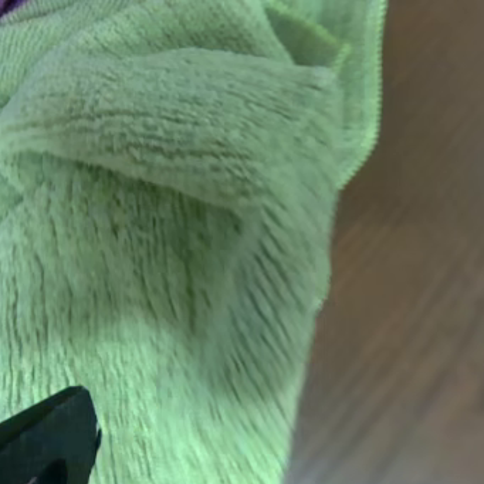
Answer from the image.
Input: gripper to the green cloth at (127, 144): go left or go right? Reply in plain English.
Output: The side of the gripper that the green cloth at (127, 144) is on is the left.
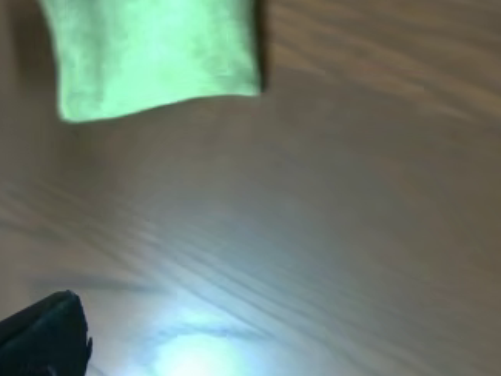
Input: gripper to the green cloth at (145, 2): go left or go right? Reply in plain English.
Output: The side of the gripper that the green cloth at (145, 2) is on is the left.
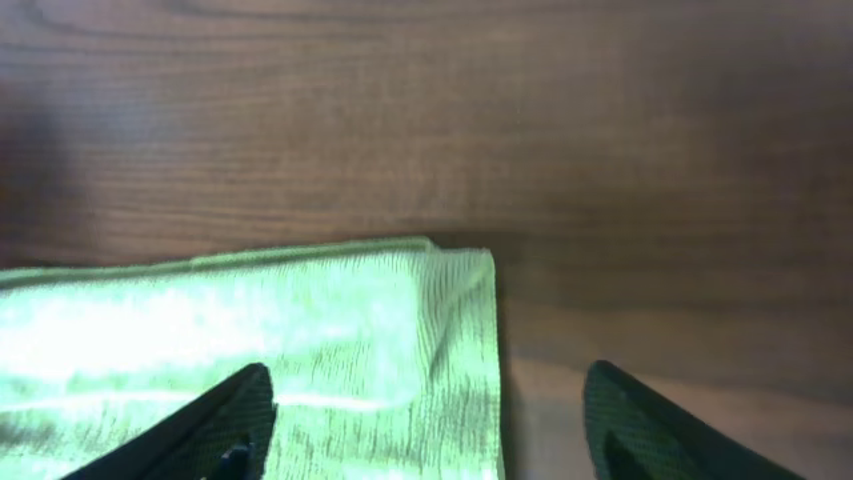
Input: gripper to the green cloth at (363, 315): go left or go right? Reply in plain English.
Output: The side of the gripper that the green cloth at (363, 315) is on is the left.
